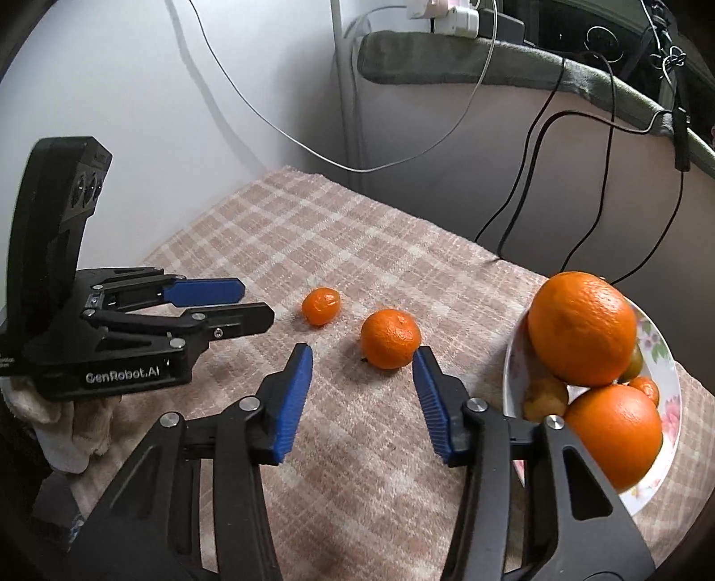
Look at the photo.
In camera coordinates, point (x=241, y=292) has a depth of 0.183 m.
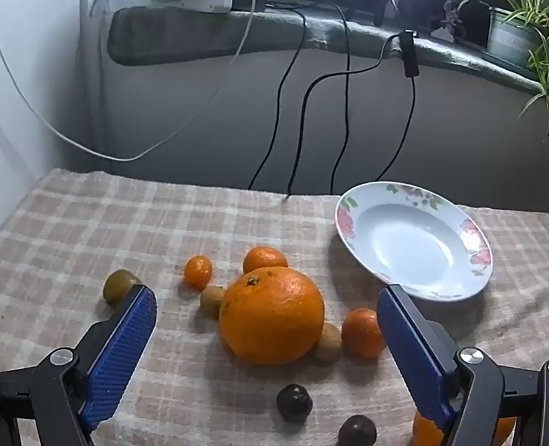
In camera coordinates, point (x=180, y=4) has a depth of 0.392 m.
